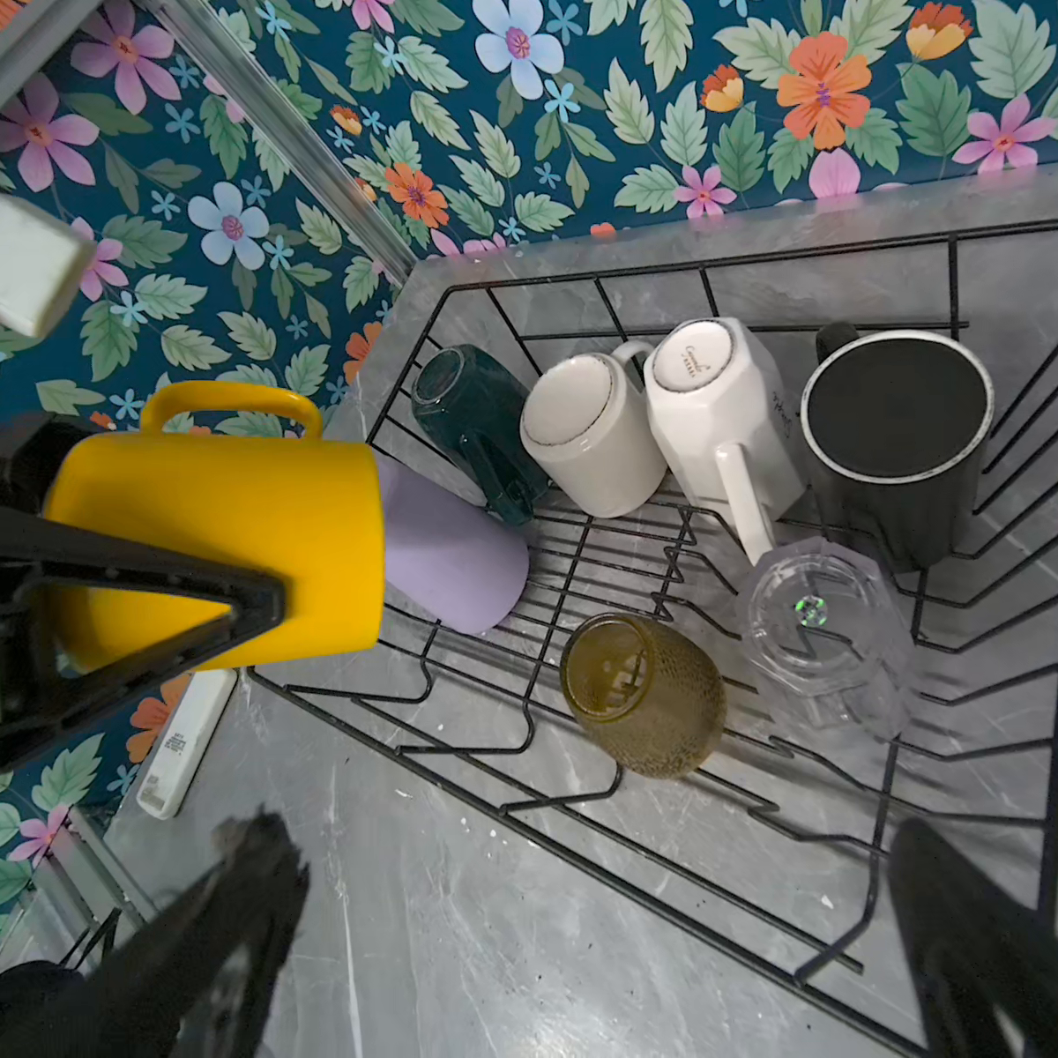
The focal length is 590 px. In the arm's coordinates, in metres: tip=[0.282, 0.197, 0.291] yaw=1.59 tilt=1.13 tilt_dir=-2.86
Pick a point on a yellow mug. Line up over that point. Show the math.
Yellow mug: pixel (225, 532)
Spot straight below the gripper: (847, 908)
Gap right in the picture ≈ -0.127 m
Gap up in the picture ≈ 0.091 m
Picture right, in the arm's axes = (cos(yaw), sin(yaw)) = (cos(1.59), sin(1.59)) = (-0.019, 1.000)
Picture up, in the arm's axes = (-sin(yaw), cos(yaw)) = (-1.000, -0.019)
Move = gap right · picture right + gap up · picture up = -0.127 · (-0.019, 1.000) + 0.091 · (-1.000, -0.019) = (-0.089, -0.129) m
Target = tip + move = (0.282, 0.197) + (-0.089, -0.129) = (0.193, 0.068) m
Length of the move = √((-0.089)² + (-0.129)²) = 0.157 m
Lined up before moving (within 0.02 m)? 0.157 ≥ 0.02, so no
